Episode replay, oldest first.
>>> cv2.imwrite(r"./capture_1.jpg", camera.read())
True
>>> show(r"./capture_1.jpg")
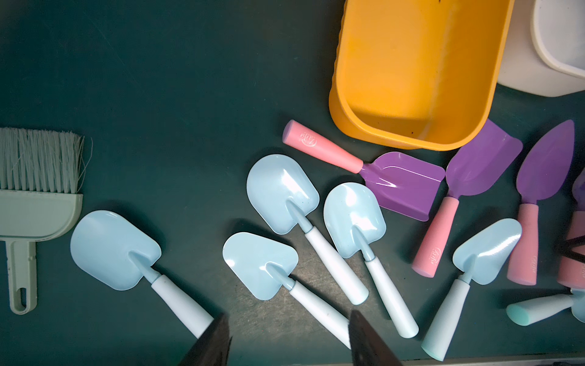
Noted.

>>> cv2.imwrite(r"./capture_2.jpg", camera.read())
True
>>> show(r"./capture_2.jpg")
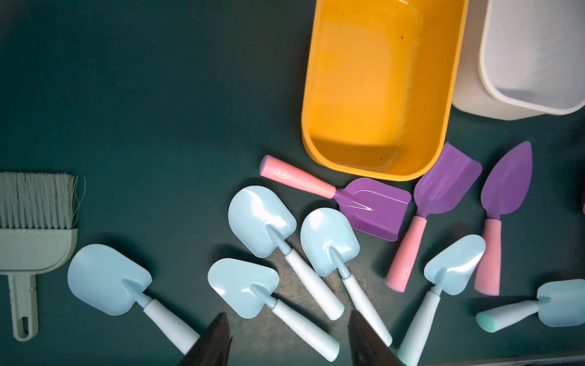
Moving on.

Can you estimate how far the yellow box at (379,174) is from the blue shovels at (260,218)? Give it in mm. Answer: 151
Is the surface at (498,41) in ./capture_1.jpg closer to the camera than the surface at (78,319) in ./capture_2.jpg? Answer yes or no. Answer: yes
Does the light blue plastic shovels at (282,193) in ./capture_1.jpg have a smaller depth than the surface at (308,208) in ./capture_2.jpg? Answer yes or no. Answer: yes
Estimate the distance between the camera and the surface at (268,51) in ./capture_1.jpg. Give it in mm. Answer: 242
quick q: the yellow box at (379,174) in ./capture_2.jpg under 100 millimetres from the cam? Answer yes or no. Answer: no
